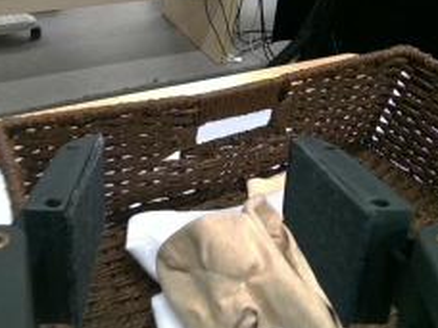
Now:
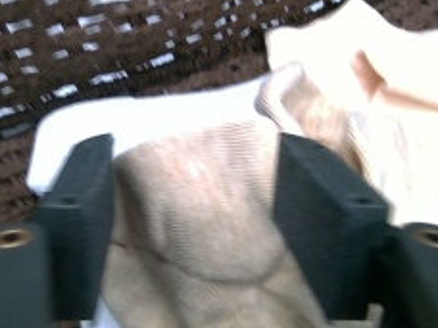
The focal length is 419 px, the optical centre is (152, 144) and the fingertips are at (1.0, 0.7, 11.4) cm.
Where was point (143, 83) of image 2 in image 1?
[178, 204]
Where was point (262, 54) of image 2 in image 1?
[244, 192]
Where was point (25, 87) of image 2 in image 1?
[118, 201]
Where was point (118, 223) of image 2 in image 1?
[182, 258]
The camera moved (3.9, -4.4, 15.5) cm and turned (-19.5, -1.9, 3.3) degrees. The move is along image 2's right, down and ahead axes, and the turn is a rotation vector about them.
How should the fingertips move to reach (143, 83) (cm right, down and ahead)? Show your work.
Match in image 1: (178, 204)
Lens distortion: small
Corrected for the turn = (178, 204) rotated by (19.5, 1.9, -3.3) degrees = (192, 58)
Disparity in x = 192 - 143 = 49 px
Pixels from centre = 192 - 152 = 40 px
Depth = (focal length * move right - pixels from centre * move ahead) / disparity = (419 * 3.9 - 40 * 15.5) / 49 = (1634.1 - 620) / 49 = 1014.1 / 49 = 20.7 cm
Right of the camera = (x - centre x) * depth / focal length = (143 - 152) * 20.7 / 419 = -0.4 cm
Down from the camera = (y - centre y) * depth / focal length = (83 - 144) * 20.7 / 419 = -3.0 cm
Offset = (right, down, depth) - fingertips = (-0.4, -3.0, 20.7) - (1.0, 0.7, 11.4) = (-1.4, -3.7, 9.3) cm
Would closing now pinch that exact spot? no
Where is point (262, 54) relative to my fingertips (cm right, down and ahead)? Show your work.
Match in image 1: (244, 192)
Lens distortion: small, but there's too little parallax to triangulate reliably
Depth by eye ~ 22.0 cm
Right of the camera = (x - centre x) * depth / focal length = (262 - 152) * 22.0 / 419 = 5.8 cm
Down from the camera = (y - centre y) * depth / focal length = (54 - 144) * 22.0 / 419 = -4.7 cm
Offset = (right, down, depth) - fingertips = (5.8, -4.7, 22.0) - (1.0, 0.7, 11.4) = (4.8, -5.4, 10.6) cm
Would closing now pinch that exact spot? no
